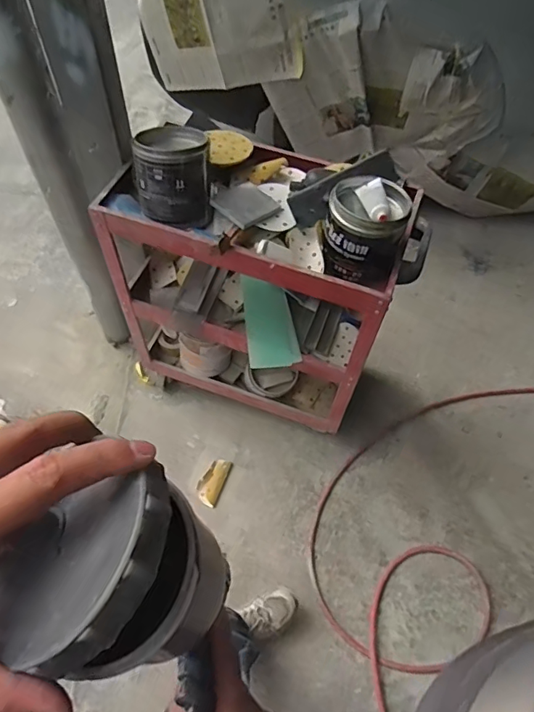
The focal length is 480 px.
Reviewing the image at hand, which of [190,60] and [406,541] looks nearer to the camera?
[406,541]

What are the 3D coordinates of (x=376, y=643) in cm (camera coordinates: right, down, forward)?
(28.1, 73.8, 123.8)

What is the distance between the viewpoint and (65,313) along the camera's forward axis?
6.113 feet

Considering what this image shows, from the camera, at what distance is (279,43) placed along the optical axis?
60.42 inches

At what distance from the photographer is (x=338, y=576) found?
1334mm

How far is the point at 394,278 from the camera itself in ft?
3.031

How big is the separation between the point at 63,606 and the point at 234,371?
53.06 inches

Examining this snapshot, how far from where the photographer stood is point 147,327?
162.6 cm

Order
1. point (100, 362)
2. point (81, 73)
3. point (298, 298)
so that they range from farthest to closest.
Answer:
point (100, 362) → point (298, 298) → point (81, 73)

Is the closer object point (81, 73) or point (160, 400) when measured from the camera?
point (81, 73)

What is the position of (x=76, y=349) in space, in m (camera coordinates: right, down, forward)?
(-0.699, -0.024, 1.771)

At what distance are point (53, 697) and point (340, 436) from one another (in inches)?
54.16

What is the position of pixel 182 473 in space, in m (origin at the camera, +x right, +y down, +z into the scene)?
(-0.263, 0.365, 1.497)

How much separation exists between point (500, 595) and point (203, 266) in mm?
1207

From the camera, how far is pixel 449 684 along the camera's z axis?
76.4 cm

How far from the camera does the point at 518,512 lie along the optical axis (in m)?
1.404

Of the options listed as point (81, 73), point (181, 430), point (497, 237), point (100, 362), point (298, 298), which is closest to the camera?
point (81, 73)

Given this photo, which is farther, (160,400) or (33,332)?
(33,332)

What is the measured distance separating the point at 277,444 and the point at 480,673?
0.869 m

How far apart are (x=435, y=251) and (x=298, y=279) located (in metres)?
1.166

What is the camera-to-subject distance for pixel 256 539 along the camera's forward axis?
1.388 m

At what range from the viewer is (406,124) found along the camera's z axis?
170.3 cm

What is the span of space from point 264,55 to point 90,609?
5.740 feet
